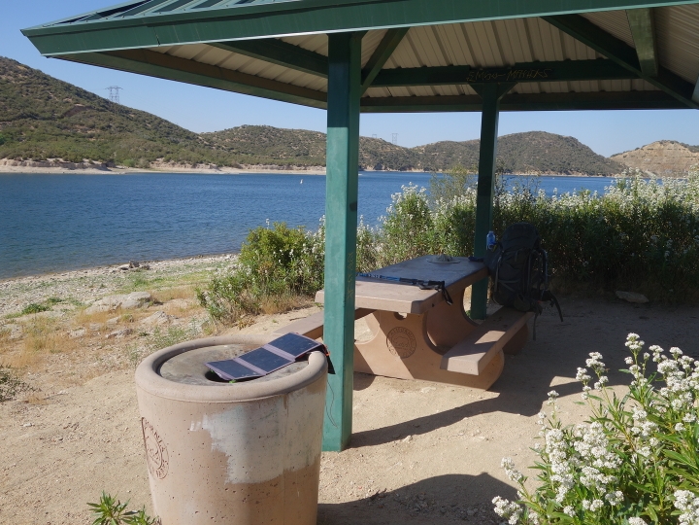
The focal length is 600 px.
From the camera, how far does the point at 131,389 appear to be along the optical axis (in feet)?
18.8

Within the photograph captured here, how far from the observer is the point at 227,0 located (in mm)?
3232

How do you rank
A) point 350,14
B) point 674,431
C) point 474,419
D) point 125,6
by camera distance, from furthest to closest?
point 474,419, point 125,6, point 350,14, point 674,431

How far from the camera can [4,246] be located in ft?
79.9

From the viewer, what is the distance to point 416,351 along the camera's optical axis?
5313 mm

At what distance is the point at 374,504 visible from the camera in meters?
3.49

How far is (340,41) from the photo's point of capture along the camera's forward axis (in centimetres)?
360

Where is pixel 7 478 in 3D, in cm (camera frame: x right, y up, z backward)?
(-218, -138, -386)

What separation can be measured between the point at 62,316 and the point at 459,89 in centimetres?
808

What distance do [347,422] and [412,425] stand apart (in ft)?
2.19

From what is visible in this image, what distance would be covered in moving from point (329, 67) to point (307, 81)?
308 cm

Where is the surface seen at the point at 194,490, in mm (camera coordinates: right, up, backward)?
(-631, -929, -2454)

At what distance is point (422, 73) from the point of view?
21.6 ft

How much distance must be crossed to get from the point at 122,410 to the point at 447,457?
2.79 m

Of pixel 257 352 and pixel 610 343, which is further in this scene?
pixel 610 343

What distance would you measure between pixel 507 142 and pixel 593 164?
1028 cm

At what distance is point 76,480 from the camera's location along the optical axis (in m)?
3.81

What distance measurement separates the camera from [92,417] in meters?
4.96

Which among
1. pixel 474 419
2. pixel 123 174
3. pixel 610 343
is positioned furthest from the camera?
pixel 123 174

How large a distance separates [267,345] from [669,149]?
55.5 m

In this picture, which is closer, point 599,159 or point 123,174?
point 599,159

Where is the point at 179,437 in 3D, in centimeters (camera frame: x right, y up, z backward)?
(-68, -70, -240)

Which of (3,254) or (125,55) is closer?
(125,55)
